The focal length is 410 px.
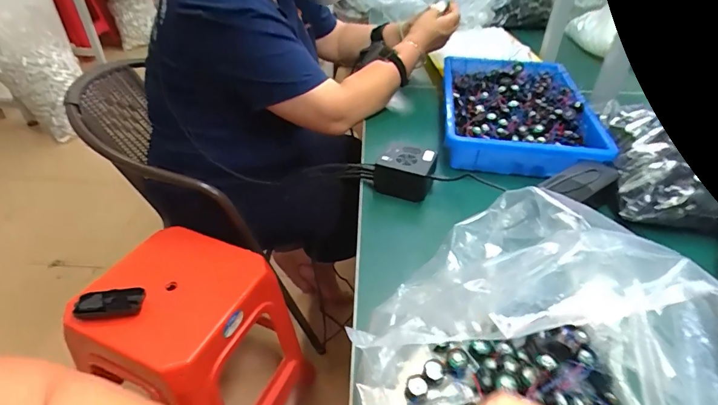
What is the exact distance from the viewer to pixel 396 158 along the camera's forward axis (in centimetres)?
59.2

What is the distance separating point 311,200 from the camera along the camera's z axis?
818mm

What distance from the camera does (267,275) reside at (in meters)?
0.88

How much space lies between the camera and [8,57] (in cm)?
214.6

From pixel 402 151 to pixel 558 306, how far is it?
38.5cm

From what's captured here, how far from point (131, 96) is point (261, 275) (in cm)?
75.6

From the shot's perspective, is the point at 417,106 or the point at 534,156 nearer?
the point at 534,156

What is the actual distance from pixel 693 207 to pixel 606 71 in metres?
0.33

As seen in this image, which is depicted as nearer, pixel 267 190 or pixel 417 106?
pixel 267 190

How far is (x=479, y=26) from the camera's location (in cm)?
107.7

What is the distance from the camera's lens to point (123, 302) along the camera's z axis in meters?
0.78

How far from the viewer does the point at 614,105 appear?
657mm

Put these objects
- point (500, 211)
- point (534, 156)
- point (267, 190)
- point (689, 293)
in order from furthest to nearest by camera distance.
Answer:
point (267, 190) → point (534, 156) → point (500, 211) → point (689, 293)

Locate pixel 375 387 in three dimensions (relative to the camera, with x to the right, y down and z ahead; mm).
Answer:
(14, 159, 352)

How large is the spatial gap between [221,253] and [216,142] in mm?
245

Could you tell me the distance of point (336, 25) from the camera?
3.533 ft

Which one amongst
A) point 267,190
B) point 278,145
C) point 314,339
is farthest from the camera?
point 314,339

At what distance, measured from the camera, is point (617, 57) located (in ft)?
2.36

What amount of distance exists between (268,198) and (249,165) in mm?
156

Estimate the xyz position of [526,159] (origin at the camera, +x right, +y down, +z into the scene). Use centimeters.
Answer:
(26.3, -6.8, 64.5)

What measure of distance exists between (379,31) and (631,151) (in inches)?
26.97

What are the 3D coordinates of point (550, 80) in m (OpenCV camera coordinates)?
(0.369, -0.236, 0.794)
